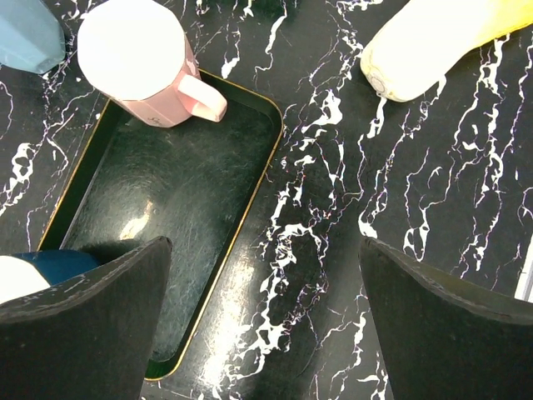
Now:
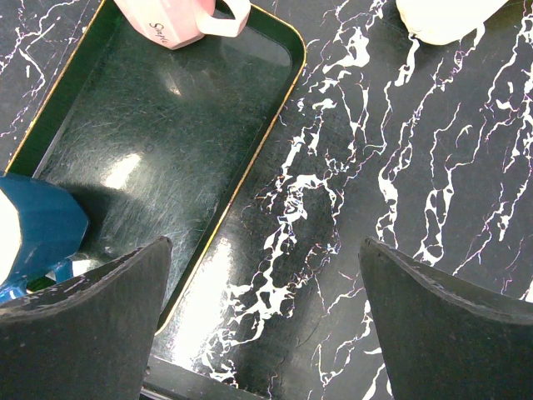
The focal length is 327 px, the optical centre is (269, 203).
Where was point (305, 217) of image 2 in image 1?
[294, 262]
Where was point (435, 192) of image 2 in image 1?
[411, 230]
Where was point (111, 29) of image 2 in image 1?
[118, 117]
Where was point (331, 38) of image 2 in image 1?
[306, 102]
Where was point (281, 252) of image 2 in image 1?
[275, 294]
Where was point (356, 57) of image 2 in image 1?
[330, 116]
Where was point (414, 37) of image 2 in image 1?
[380, 94]
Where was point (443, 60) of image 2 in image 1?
[410, 111]
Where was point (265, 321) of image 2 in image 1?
[265, 356]
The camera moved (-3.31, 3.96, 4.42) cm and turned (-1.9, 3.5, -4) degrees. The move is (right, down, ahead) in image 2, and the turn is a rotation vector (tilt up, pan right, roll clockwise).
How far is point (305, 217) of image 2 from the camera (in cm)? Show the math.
Same point in image 1: (294, 262)
Lens distortion: small
With the camera's turn undone = (294, 262) rotated by (1.9, -3.5, 4) degrees = (270, 252)
Shift in x = 270 − 305 = -35 px
Pixels from centre = 270 − 269 = 1 px
Depth = (focal length × move right − pixels from centre × move ahead) ÷ shift = (327 × (-3.31) − 1 × 4.42) ÷ (-35) = (-1082.37 − 4.42) ÷ (-35) = -1086.79 ÷ (-35) = 31.1 cm
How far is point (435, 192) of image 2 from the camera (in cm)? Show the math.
Same point in image 1: (411, 230)
Lens distortion: small
With the camera's turn undone = (411, 230) rotated by (1.9, -3.5, 4) degrees = (386, 227)
Shift in x = 386 − 435 = -49 px
Pixels from centre = 386 − 269 = 117 px
Depth = (focal length × move right − pixels from centre × move ahead) ÷ shift = (327 × (-3.31) − 117 × 4.42) ÷ (-49) = (-1082.37 − 517.14) ÷ (-49) = -1599.51 ÷ (-49) = 32.6 cm
